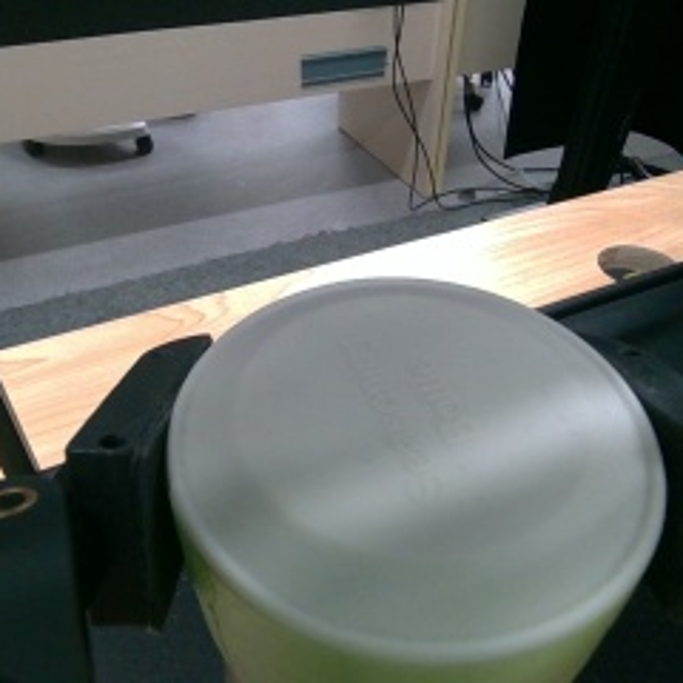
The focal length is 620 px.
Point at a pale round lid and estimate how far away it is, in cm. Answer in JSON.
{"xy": [419, 476], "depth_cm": 7.1}
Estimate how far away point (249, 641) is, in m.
0.069
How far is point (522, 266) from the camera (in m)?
0.372
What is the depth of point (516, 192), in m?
1.786
